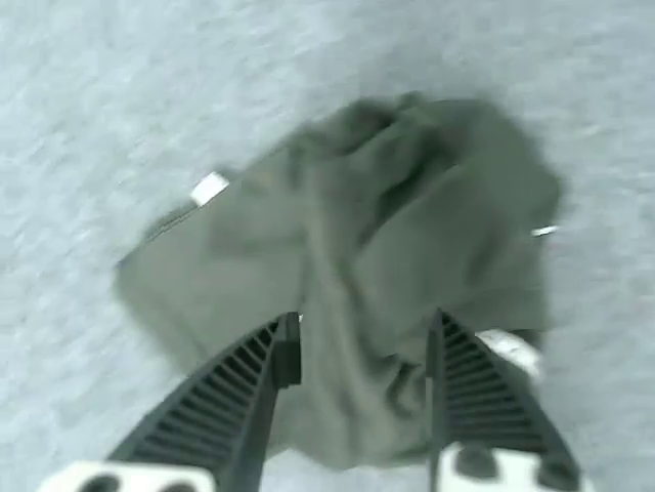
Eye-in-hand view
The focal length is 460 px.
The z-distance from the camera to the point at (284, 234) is 26 centimeters.
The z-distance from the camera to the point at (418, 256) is 24 centimeters.
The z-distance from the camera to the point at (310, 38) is 27 centimeters.
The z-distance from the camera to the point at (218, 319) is 27 centimeters.
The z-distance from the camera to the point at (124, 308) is 28 centimeters.
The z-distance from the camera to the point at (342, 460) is 26 centimeters.
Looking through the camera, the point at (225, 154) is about 27 centimeters away.
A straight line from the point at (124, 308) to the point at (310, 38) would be 19 centimeters long.
